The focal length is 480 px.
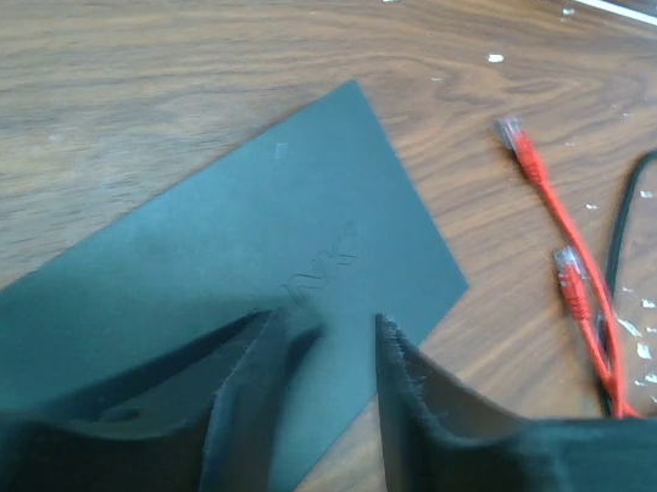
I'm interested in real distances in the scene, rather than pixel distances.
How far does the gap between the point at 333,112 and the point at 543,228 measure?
16.0cm

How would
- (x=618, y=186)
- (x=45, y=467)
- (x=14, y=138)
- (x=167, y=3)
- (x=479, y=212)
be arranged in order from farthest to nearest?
1. (x=618, y=186)
2. (x=479, y=212)
3. (x=167, y=3)
4. (x=14, y=138)
5. (x=45, y=467)

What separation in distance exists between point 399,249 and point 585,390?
18.3cm

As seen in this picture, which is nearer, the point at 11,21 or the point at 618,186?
the point at 11,21

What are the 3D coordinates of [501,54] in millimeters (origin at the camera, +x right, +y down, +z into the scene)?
(100, -111, 268)

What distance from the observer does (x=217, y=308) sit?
0.15 meters

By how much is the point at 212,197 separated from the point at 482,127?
0.16 meters

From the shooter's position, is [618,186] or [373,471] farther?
[618,186]

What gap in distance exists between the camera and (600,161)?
317 millimetres

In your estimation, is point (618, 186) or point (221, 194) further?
point (618, 186)

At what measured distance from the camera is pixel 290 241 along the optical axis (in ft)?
0.55

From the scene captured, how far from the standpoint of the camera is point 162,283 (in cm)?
14.5

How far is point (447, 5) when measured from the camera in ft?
0.81

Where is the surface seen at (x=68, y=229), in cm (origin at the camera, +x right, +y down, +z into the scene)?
(-7.9, -0.5, 14.8)

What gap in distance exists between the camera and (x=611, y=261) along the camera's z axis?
305mm

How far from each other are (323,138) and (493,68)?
140mm

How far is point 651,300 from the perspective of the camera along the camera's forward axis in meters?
0.34

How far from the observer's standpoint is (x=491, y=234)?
0.25 m

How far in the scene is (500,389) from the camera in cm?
24.4

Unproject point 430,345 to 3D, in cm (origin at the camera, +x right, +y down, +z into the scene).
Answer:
(4.8, 4.7, 22.1)

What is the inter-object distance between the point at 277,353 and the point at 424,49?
0.17 m

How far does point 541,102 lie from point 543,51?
0.04m

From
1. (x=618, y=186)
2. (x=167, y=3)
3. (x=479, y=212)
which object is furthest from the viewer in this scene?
(x=618, y=186)
